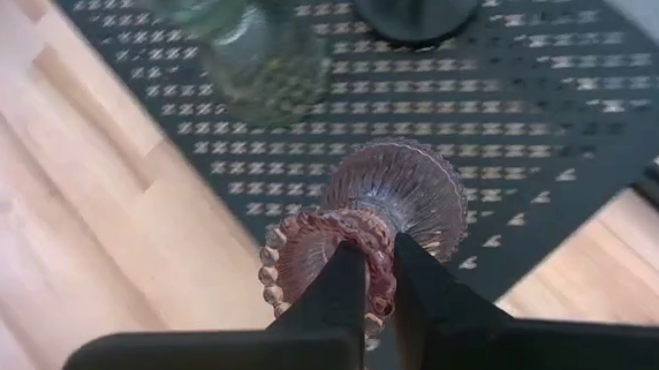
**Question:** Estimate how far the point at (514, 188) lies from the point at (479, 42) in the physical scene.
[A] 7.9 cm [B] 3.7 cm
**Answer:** [A] 7.9 cm

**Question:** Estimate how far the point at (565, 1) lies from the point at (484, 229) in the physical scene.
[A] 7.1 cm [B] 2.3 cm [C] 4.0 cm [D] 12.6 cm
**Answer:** [D] 12.6 cm

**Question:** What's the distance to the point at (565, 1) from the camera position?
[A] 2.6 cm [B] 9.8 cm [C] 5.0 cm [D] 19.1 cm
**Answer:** [D] 19.1 cm

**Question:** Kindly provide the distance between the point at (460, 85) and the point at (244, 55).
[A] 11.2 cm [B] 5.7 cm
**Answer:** [A] 11.2 cm

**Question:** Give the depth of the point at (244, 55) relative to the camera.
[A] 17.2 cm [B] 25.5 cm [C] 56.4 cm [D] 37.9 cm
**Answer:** [A] 17.2 cm

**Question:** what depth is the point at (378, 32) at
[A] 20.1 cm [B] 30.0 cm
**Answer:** [A] 20.1 cm

